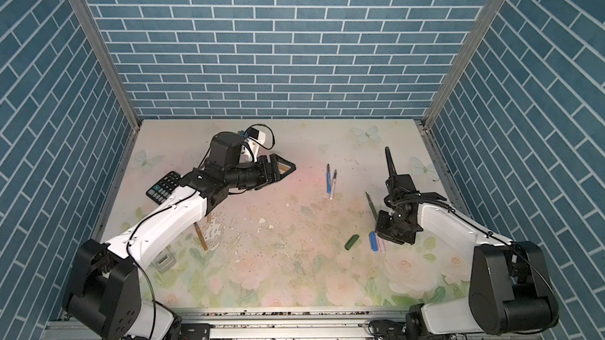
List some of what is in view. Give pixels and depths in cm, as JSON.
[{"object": "green pen cap", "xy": [351, 241], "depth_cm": 91.3}]
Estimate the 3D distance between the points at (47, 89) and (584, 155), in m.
1.251
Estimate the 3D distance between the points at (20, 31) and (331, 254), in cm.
94.9
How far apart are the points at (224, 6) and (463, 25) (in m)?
0.743
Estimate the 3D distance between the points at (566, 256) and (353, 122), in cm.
75.2
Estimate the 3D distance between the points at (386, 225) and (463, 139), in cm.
48.9
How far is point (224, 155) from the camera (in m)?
0.618
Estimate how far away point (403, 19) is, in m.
0.950
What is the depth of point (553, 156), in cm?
71.7
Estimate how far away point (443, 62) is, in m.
1.064
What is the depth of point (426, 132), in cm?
127.1
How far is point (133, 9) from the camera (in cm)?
92.1
